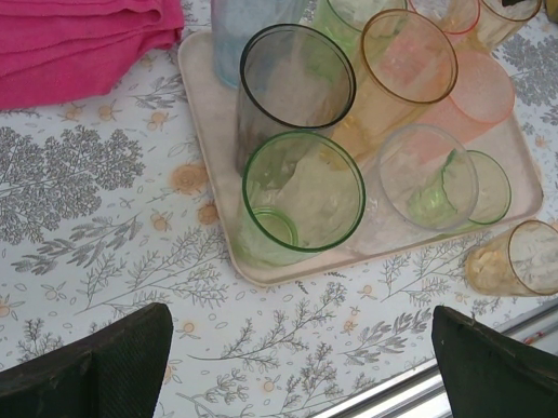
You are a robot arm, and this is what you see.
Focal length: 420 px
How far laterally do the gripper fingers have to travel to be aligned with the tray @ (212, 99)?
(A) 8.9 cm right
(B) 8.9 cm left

(B)

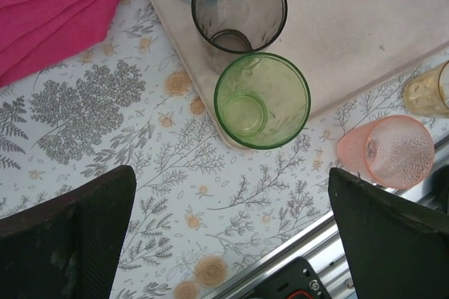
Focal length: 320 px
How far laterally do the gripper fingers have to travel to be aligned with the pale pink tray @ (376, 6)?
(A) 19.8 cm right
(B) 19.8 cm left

(A)

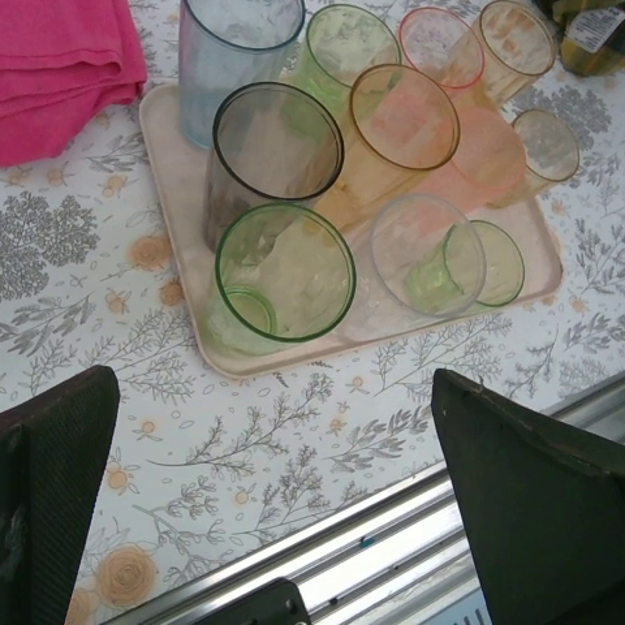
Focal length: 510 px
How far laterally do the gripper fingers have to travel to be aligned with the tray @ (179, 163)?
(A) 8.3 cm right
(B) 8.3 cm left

(B)

